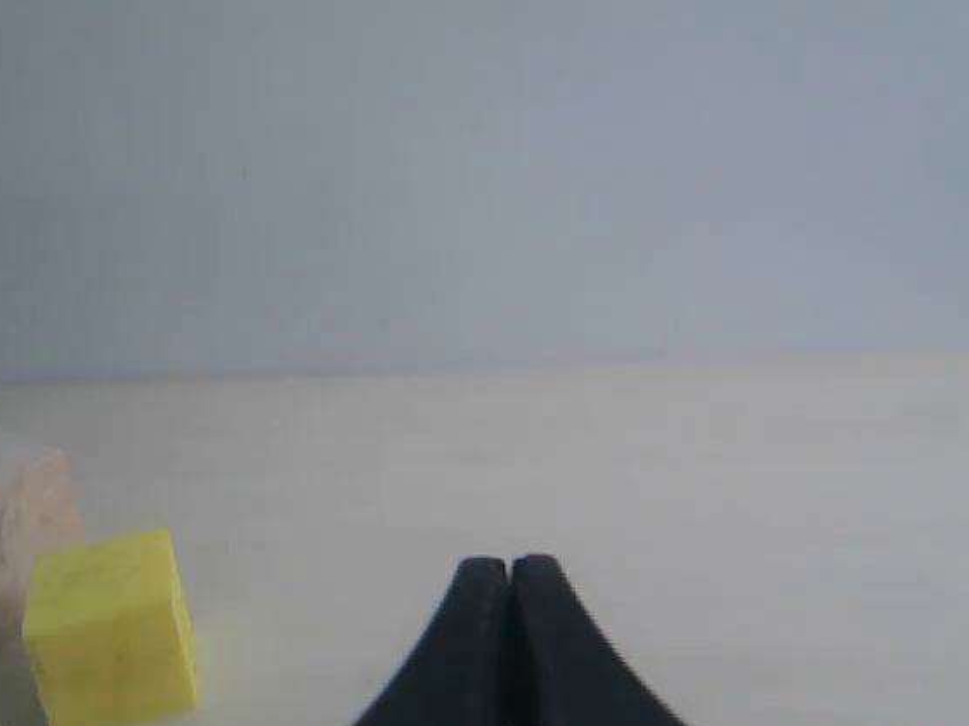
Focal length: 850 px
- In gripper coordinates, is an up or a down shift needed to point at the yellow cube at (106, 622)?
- Move down.
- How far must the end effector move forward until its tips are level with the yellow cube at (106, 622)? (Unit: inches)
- 8.1 in forward.
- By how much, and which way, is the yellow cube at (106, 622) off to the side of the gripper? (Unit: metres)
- That's 0.164 m left.
